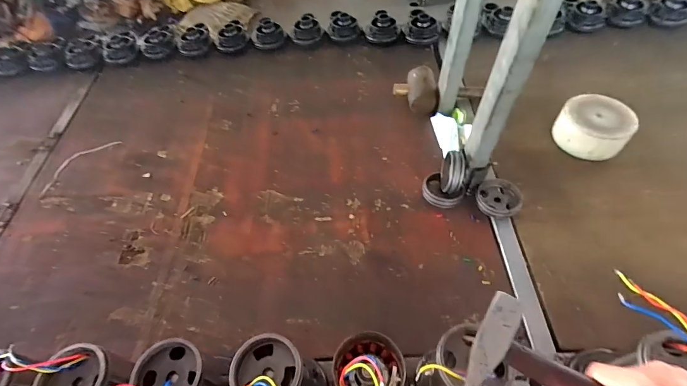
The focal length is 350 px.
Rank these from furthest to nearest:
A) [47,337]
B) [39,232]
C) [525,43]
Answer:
[39,232] > [47,337] > [525,43]

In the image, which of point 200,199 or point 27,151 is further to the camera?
point 27,151

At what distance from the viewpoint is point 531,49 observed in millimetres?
538

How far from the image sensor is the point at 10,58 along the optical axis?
4.201ft

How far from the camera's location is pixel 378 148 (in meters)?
0.93

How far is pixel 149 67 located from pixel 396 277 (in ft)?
3.62

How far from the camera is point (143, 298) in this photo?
701mm

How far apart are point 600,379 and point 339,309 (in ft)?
1.39

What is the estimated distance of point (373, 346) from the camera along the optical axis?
49.1 cm

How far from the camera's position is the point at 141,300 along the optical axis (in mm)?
698

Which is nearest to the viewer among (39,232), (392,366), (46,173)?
(392,366)

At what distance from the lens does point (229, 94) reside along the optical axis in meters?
1.12

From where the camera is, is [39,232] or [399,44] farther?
[399,44]

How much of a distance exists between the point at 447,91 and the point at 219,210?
0.64 metres

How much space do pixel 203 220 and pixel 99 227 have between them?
25.2cm

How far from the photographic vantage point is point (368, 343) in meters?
0.49

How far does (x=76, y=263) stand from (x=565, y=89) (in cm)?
128.4

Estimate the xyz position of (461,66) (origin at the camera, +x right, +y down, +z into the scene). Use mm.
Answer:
(278, -297, 844)

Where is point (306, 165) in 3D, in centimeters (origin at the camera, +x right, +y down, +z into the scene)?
(-9.6, -7.1, 90.8)

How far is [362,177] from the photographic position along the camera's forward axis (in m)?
0.87

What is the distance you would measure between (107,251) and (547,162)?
3.438 ft

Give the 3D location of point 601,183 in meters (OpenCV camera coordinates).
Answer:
(0.589, -0.021, 0.820)
